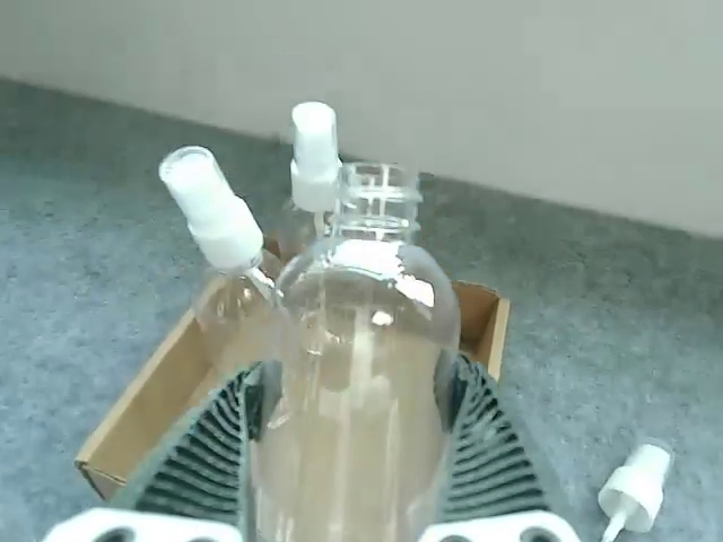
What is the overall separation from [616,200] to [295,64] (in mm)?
276

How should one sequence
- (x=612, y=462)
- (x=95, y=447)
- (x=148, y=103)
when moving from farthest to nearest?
(x=148, y=103) → (x=612, y=462) → (x=95, y=447)

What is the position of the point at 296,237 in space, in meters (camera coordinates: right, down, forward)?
(-0.036, -0.015, 0.231)

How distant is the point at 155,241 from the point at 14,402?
5.20 inches

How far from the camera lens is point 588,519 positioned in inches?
9.26

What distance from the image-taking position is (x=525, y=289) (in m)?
0.34

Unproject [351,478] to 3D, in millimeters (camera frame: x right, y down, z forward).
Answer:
(-5, 44, 108)

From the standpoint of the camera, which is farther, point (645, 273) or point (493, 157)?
point (493, 157)

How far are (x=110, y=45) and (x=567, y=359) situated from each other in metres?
0.46

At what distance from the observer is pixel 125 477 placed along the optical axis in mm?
231

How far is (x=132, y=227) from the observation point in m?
0.36

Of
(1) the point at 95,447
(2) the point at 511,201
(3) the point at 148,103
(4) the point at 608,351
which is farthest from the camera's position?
(3) the point at 148,103

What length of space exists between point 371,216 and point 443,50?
297 millimetres

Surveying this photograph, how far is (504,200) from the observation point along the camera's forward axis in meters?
0.41

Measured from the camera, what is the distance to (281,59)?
0.41 meters

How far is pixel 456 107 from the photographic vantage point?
39.3cm

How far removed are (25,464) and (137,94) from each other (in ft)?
1.16

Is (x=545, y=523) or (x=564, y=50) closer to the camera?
(x=545, y=523)

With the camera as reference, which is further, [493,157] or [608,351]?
[493,157]

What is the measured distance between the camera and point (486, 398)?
0.11 m

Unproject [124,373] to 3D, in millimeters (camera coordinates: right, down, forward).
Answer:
(-137, 56, 279)

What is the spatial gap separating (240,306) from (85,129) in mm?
351

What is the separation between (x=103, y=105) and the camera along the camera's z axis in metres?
0.49
